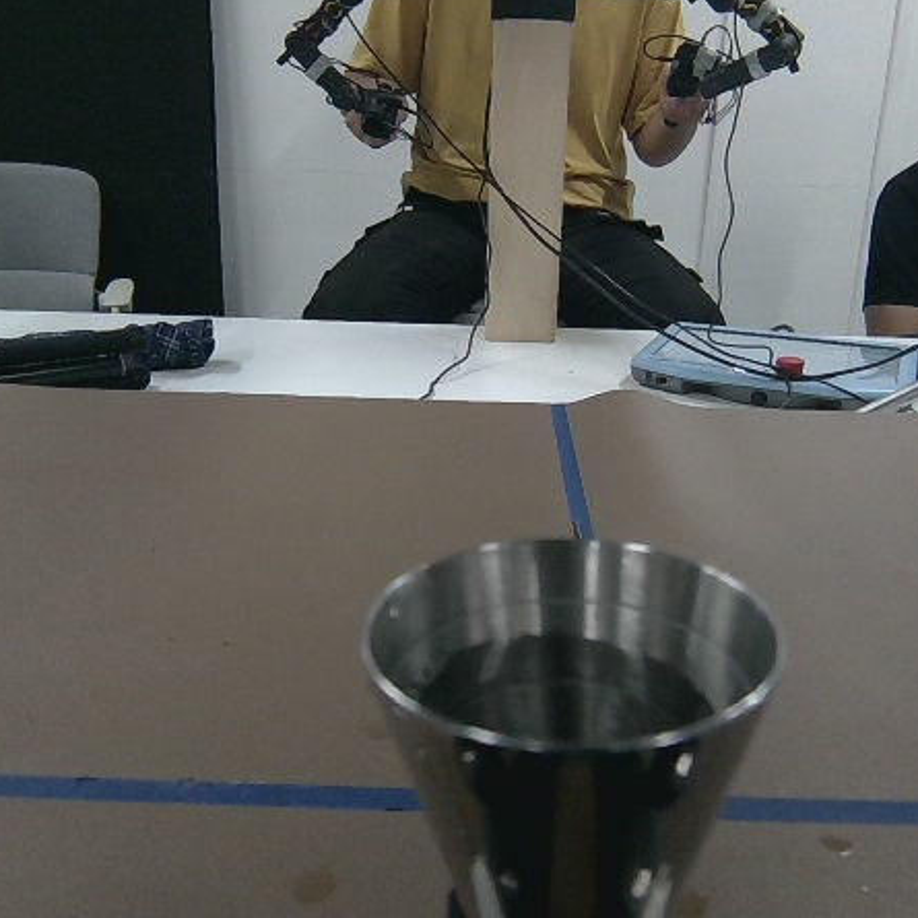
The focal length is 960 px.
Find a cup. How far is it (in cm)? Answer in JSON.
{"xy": [572, 723], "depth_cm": 12.8}
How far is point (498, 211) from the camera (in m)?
1.22
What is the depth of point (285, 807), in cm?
28.3
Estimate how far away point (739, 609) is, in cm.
11.8
